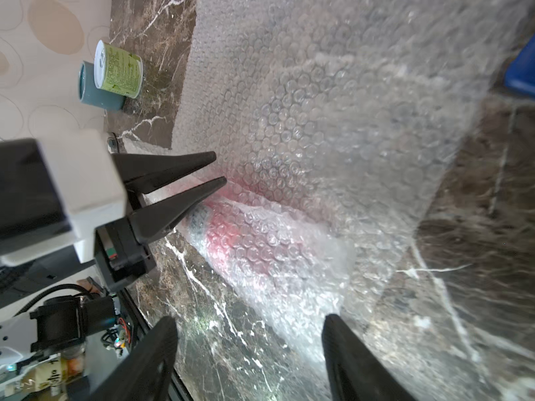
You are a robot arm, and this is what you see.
The three-part move needed to put the fingertips on the bubble wrap @ 332,95 is 0.061 m to the right, 0.077 m up and 0.123 m forward.
